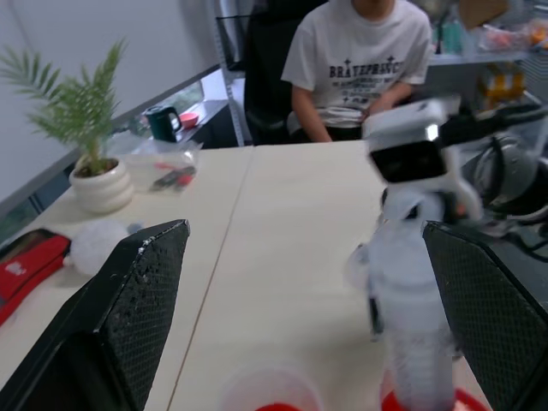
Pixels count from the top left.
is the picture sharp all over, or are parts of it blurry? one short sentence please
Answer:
parts of it are blurry, especially the white robot arm and the red things near the bottom.
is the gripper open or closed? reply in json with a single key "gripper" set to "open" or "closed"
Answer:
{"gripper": "open"}
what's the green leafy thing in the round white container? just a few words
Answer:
a potted plant
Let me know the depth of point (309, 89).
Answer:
117.6 cm.
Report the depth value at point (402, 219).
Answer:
21.7 cm.
